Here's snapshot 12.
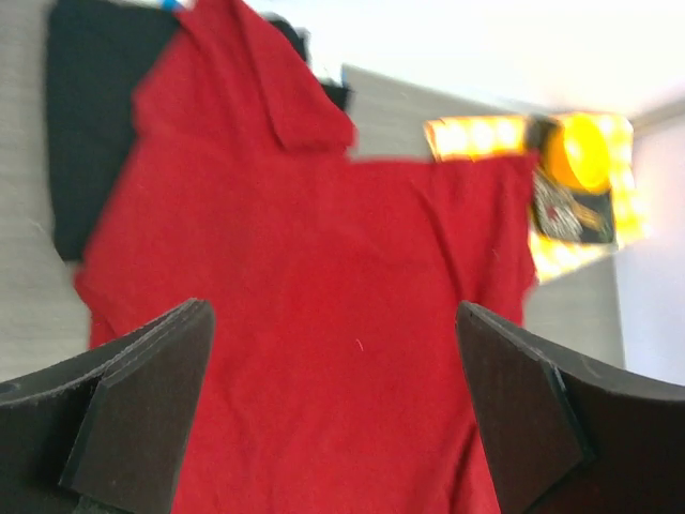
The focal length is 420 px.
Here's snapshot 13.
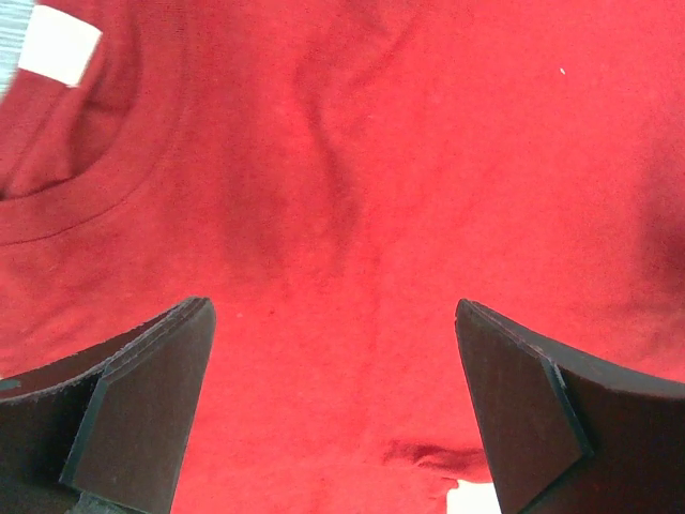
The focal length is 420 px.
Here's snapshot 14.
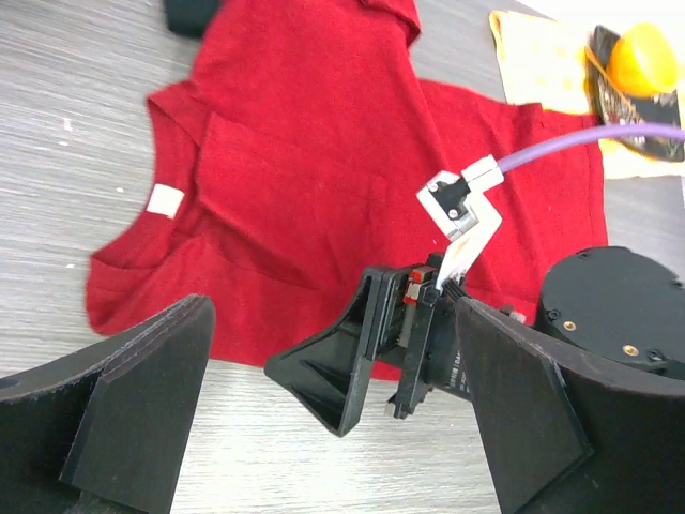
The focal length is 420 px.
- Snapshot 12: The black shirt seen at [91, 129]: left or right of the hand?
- Left
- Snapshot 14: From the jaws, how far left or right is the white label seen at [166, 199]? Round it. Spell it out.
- Fifteen centimetres to the left
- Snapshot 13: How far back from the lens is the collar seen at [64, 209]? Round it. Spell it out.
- Nineteen centimetres
